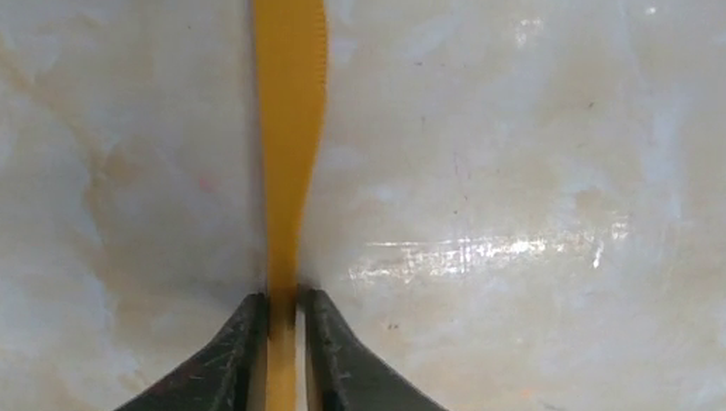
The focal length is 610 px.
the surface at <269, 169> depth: 13.1 centimetres
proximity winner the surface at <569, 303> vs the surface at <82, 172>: the surface at <82, 172>
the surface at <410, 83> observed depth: 12.5 centimetres
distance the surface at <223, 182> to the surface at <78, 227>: 3.6 centimetres
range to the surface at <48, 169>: 12.6 centimetres
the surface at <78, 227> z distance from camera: 13.3 centimetres
